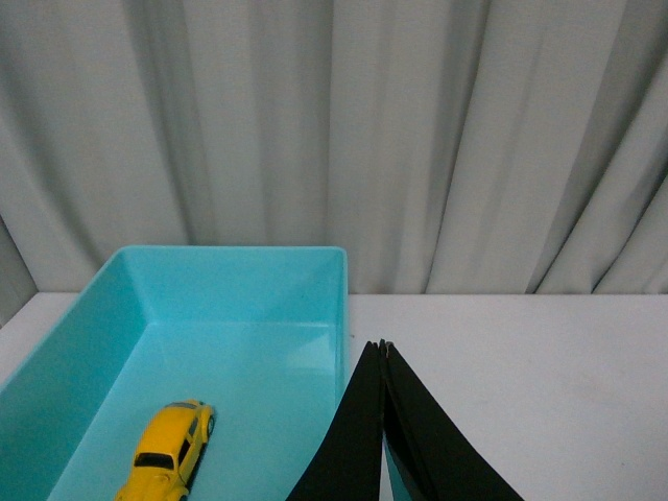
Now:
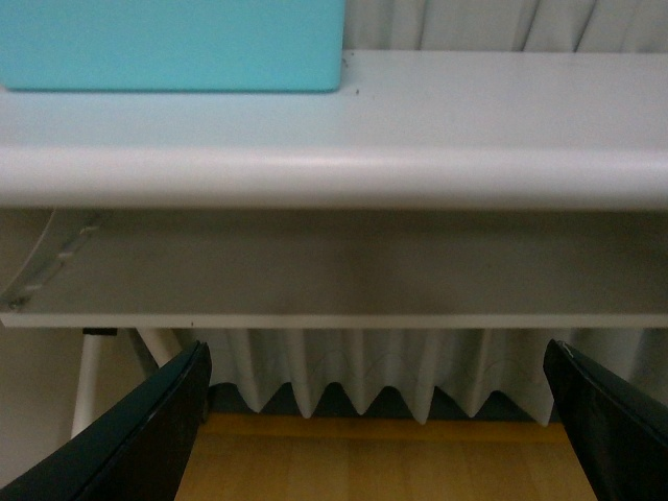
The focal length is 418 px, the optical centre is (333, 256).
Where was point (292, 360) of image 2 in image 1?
hidden
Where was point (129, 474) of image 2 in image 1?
on the gripper
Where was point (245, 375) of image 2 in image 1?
hidden
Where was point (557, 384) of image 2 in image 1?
on the gripper
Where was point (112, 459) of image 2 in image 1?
on the gripper
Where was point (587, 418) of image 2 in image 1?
on the gripper
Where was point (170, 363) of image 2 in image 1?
on the gripper
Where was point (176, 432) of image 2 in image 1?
on the gripper
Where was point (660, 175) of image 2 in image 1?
out of view
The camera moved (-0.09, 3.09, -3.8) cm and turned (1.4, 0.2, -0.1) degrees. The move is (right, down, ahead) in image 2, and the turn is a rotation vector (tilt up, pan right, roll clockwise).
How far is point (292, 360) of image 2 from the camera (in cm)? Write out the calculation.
Same point in image 1: hidden, so can't triangulate
Estimated depth ≈ 81.1 cm
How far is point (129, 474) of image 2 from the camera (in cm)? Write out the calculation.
Same point in image 1: it moves with the camera, so can't triangulate
Estimated depth ≈ 6.8 cm
